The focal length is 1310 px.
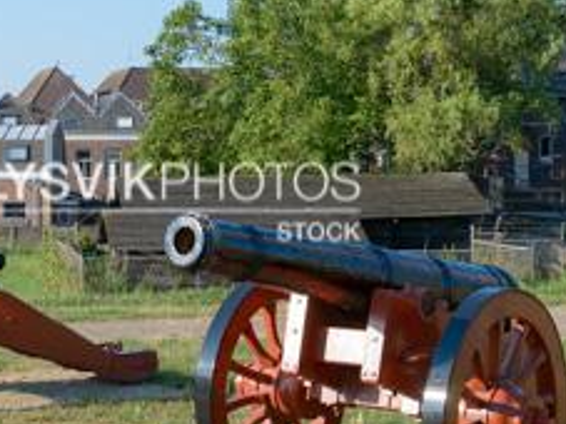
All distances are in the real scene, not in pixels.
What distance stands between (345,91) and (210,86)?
5.95 metres

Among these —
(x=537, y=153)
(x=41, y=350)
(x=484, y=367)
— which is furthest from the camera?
(x=537, y=153)

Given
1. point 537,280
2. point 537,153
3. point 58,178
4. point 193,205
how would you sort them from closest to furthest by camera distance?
point 537,280
point 193,205
point 537,153
point 58,178

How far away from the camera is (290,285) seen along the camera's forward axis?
626 cm

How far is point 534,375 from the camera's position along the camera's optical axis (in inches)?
252

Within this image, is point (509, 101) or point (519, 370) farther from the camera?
point (509, 101)

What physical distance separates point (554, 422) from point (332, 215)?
26.0 metres

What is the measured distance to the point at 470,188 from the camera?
34670mm

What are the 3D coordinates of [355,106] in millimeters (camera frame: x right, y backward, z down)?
(2129, -38965, -3143)

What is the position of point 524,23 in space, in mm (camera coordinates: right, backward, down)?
(6480, -35648, -5065)

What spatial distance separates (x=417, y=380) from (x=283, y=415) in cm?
75

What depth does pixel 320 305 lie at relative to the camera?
6.59 meters

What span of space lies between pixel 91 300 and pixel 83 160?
4524 centimetres

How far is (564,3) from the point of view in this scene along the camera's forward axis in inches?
1442

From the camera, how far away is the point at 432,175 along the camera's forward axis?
34.9 meters

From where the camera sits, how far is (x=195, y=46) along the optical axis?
42947 mm

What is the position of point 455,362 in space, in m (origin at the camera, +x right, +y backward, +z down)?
(0.74, -5.73, 0.65)

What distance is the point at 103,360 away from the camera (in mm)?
11664

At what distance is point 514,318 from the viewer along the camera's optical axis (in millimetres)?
6181

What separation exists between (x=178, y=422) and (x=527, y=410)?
13.7 ft

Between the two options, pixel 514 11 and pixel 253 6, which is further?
pixel 253 6

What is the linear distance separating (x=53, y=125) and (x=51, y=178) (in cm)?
872

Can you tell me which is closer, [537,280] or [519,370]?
[519,370]
